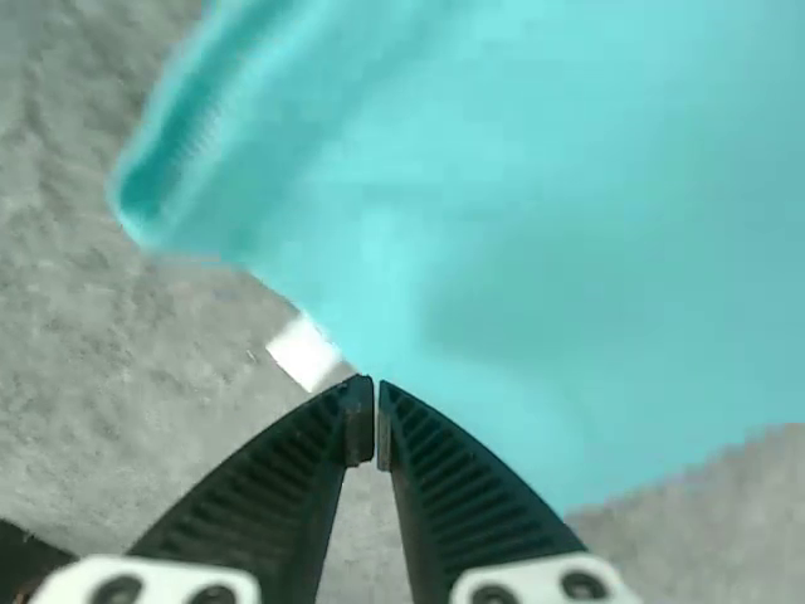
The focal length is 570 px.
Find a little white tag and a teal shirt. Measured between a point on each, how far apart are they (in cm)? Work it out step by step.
Little white tag: at (302, 350), depth ≈ 17.9 cm
Teal shirt: at (528, 189), depth ≈ 14.3 cm
Difference across the image ≈ 7.8 cm
Depth difference = 17.9 − 14.3 = 3.6 cm
Total distance = √(difference across the image² + depth difference²) = √(7.8² + 3.6²) = 8.6 cm
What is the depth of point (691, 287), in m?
0.156
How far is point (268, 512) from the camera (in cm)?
8.9
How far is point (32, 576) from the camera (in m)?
0.250
